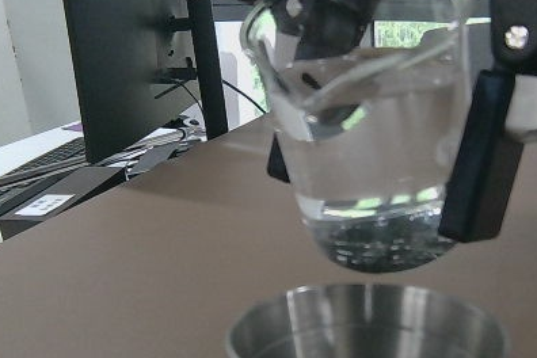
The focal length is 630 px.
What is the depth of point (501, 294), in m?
0.555
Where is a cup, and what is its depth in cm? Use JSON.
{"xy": [355, 48], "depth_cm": 14.4}
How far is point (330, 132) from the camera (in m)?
0.147
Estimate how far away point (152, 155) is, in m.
1.176
